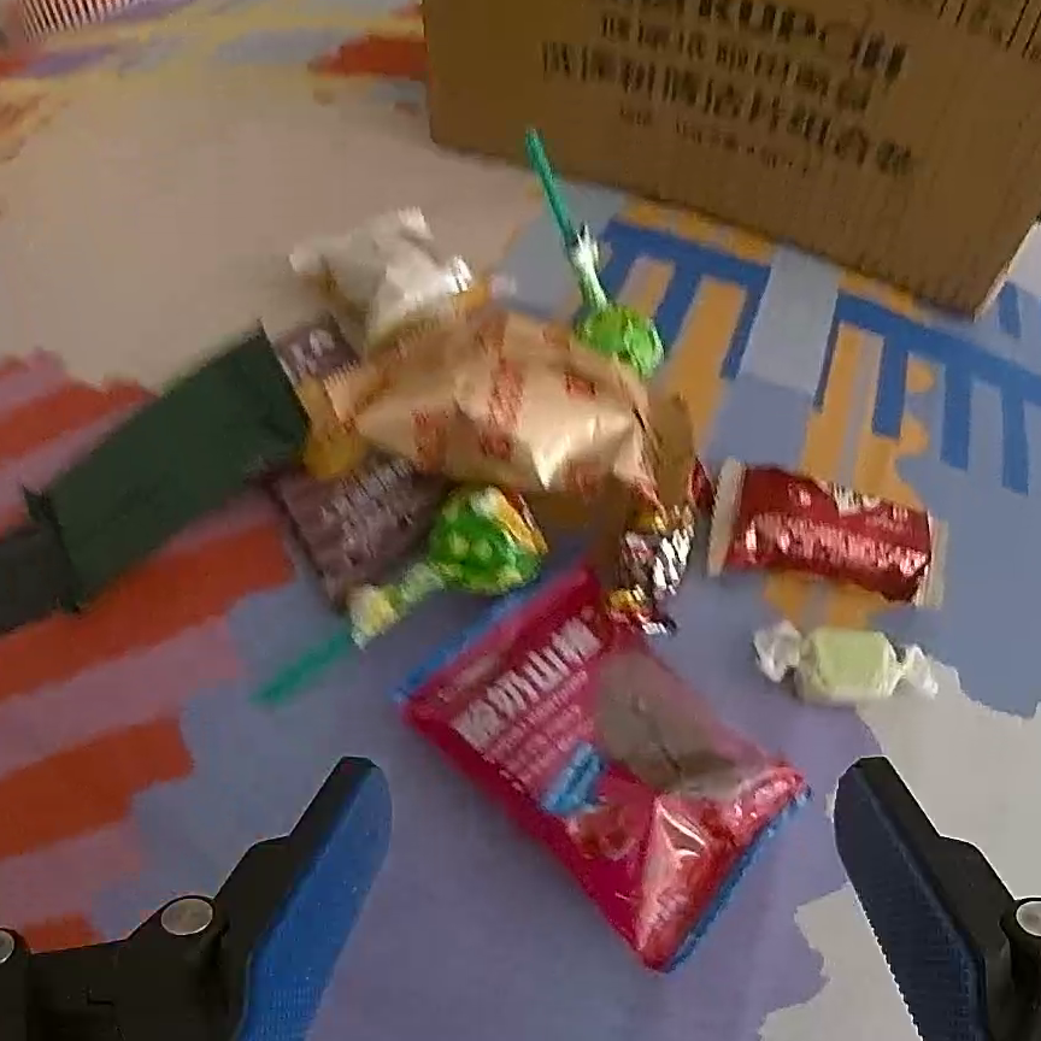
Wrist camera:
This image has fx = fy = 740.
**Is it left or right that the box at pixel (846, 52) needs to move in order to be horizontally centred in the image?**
Left.

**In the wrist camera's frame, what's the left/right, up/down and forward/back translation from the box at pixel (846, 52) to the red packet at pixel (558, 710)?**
Left: 8 cm, down: 18 cm, back: 2 cm.

